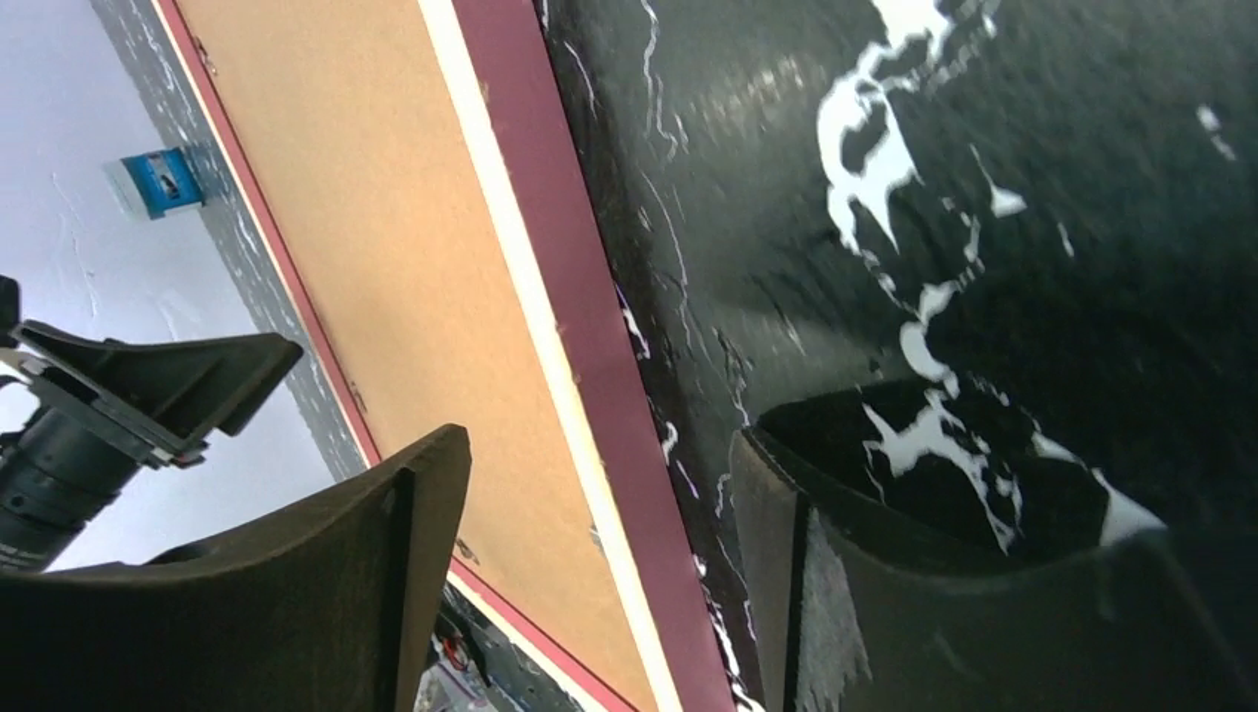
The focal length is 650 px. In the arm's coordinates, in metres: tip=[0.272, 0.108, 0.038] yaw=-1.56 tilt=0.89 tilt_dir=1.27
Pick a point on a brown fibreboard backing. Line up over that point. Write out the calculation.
Brown fibreboard backing: at (330, 85)
Spot straight below the gripper: (681, 389)
Error right in the picture ≈ -0.187 m
Error up in the picture ≈ 0.043 m
Picture right, in the arm's axes = (cos(yaw), sin(yaw)) = (cos(-1.56), sin(-1.56)) = (0.011, -1.000)
Picture up, in the arm's axes = (-sin(yaw), cos(yaw)) = (1.000, 0.011)
Move = error right × picture right + error up × picture up = -0.187 × (0.011, -1.000) + 0.043 × (1.000, 0.011) = (0.041, 0.187) m
Target = tip + move = (0.272, 0.108) + (0.041, 0.187) = (0.313, 0.295) m
Length of the move = √(0.041² + 0.187²) = 0.191 m
Lined up to begin with (within 0.02 m)? 0.191 ≥ 0.02, so no
